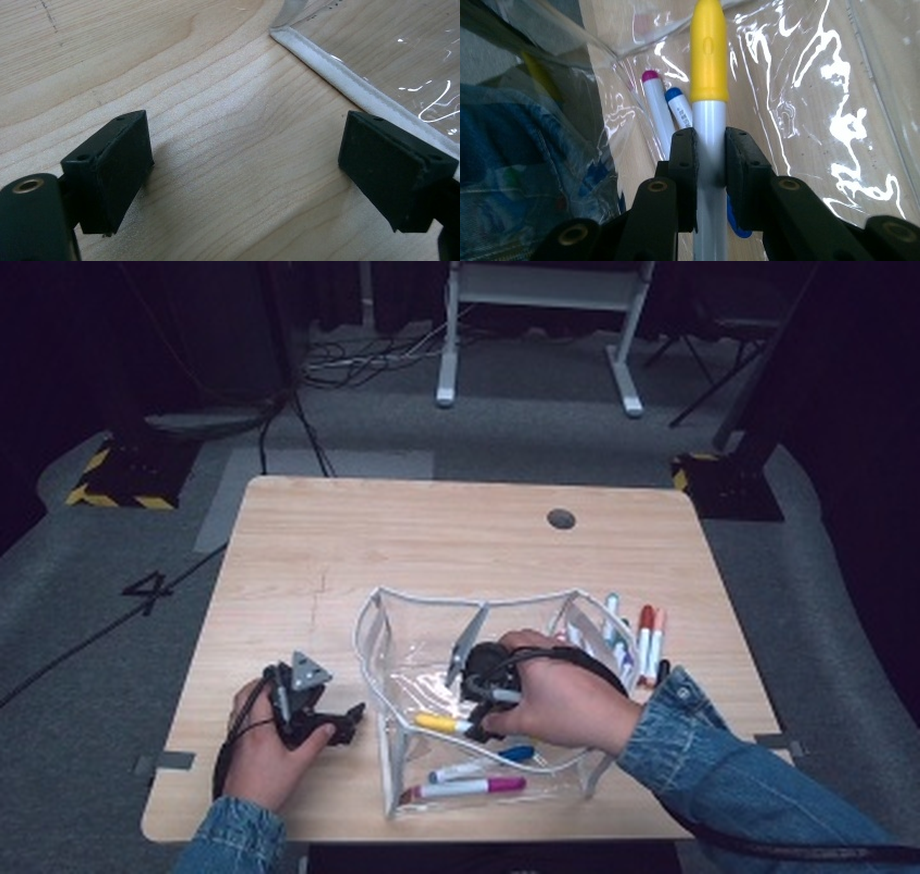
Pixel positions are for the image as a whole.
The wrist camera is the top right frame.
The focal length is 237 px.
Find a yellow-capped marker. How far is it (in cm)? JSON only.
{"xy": [708, 82], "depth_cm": 11.0}
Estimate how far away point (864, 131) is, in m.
0.189
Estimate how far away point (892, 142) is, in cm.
18.7
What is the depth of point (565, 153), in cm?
25.5
